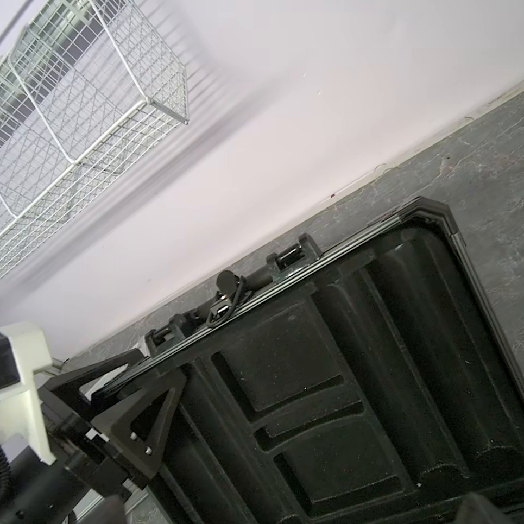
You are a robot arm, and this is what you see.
**Question:** What distance is the lid at <354, 404> from the robot's fingertips (mm)? Tell me briefly.
**Answer:** Measured at the fingertips, my distance to the lid at <354, 404> is 162 millimeters.

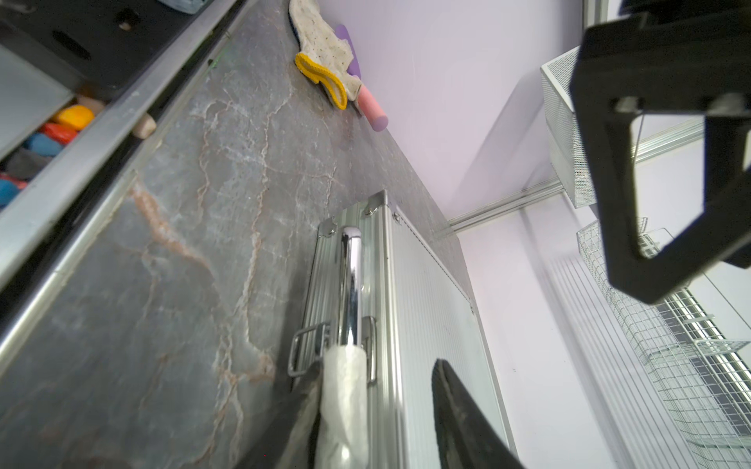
**Question:** What distance is the pink handle at <371, 110> from the robot's fingertips (mm)? Tell me briefly.
**Answer:** Measured at the fingertips, my distance to the pink handle at <371, 110> is 338 millimeters.

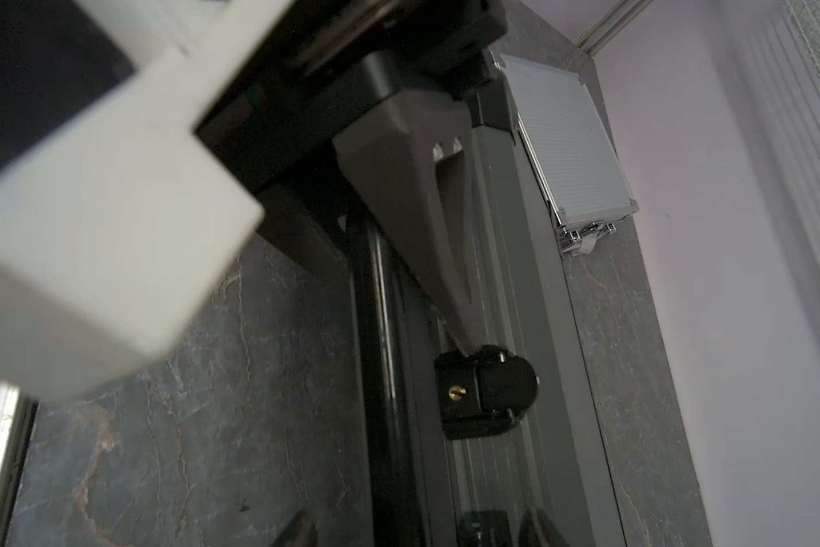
**Question:** What distance is the black latch at <487, 384> from the robot's fingertips (mm)? Tell me briefly.
**Answer:** Measured at the fingertips, my distance to the black latch at <487, 384> is 50 millimeters.

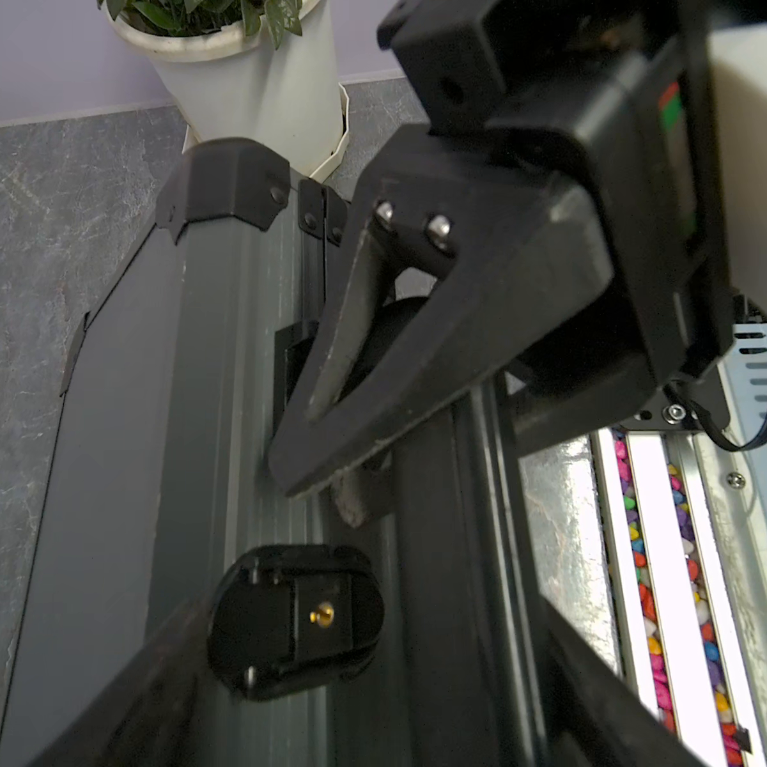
**Question:** What distance is the black latch at <296, 621> from the robot's fingertips (mm)? Tell me briefly.
**Answer:** Measured at the fingertips, my distance to the black latch at <296, 621> is 13 millimeters.

